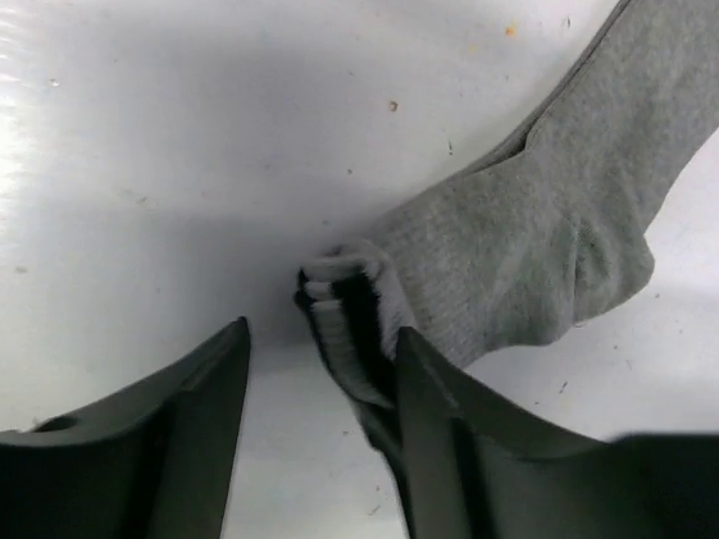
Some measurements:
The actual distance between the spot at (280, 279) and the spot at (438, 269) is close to 5.7 centimetres.
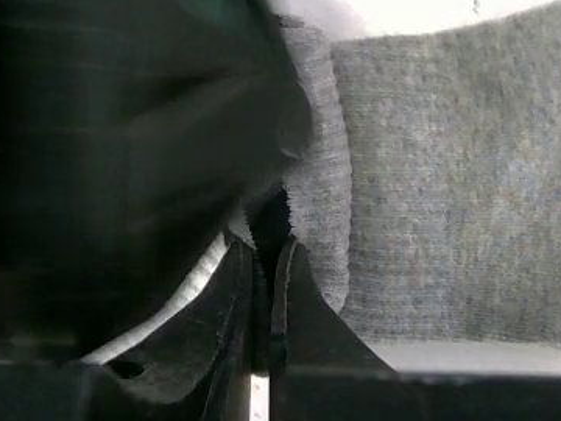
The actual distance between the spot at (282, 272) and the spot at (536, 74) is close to 8.7 centimetres.
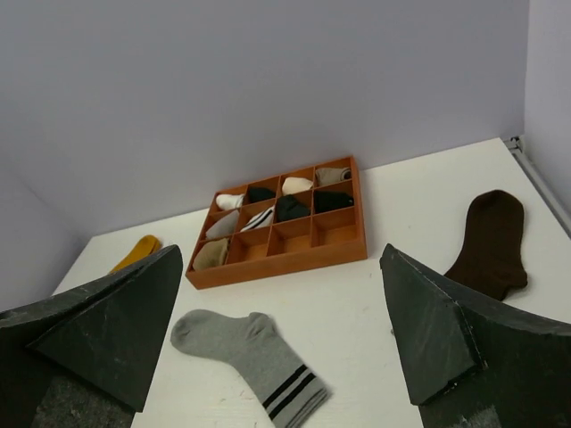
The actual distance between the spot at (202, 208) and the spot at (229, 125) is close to 26.7 centimetres.
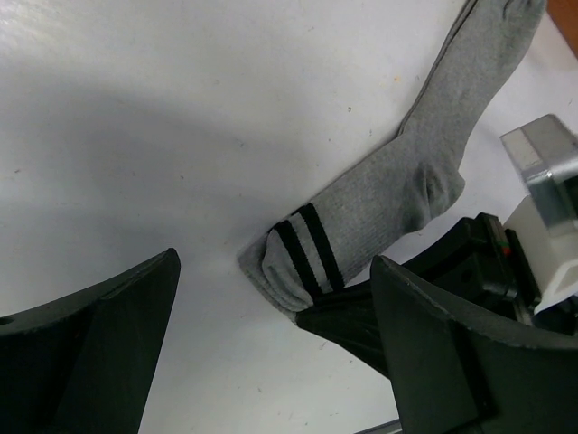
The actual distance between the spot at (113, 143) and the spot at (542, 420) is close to 16.4 centimetres.
